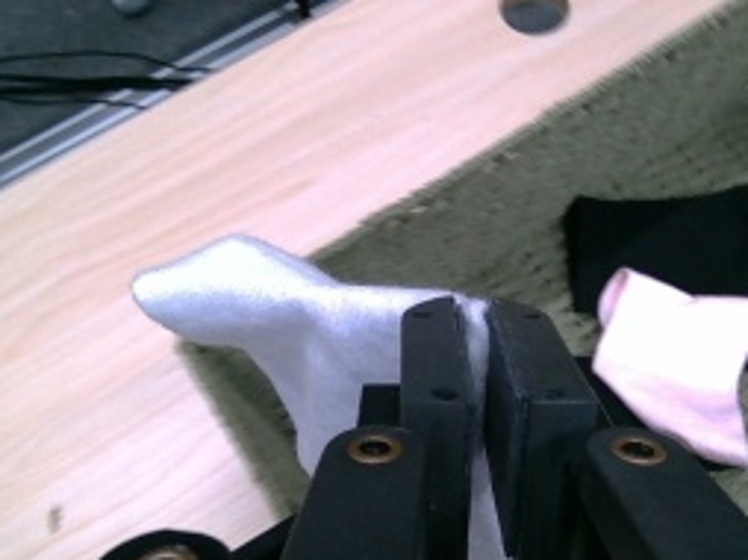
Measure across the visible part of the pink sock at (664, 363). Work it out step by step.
True size ≈ 8.0 cm
Edge pixels: (594, 348), (738, 380)
Size in the image = √((738 - 594)² + (380 - 348)²) = 148 px
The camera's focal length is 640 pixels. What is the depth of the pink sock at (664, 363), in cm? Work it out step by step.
Distance = focal length × true size / size in the image = 640 × 8.0 / 148 = 34.6 cm
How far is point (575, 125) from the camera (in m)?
0.312
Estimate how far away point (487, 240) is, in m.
0.360
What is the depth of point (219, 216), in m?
0.417
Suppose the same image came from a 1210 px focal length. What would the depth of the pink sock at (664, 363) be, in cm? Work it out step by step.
Distance = focal length × true size / size in the image = 1210 × 8.0 / 148 = 65.4 cm
